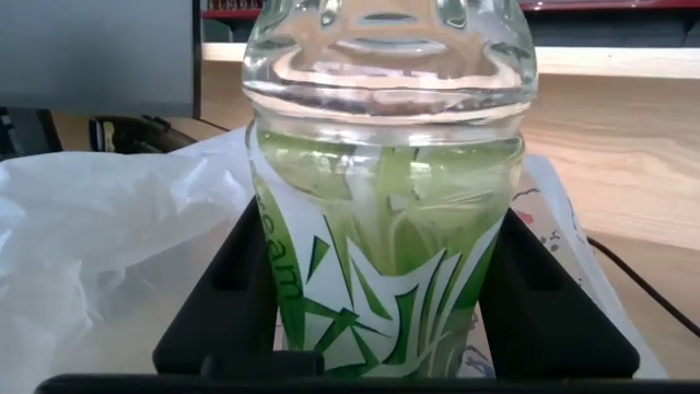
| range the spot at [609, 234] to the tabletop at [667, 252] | 5.1cm |
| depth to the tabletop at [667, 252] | 37.0cm |
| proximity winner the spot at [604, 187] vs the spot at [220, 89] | the spot at [604, 187] |
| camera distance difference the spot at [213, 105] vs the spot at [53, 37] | 14.3cm |
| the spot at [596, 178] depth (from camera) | 39.8cm |
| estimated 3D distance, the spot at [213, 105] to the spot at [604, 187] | 55.5cm |
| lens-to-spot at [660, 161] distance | 36.9cm |
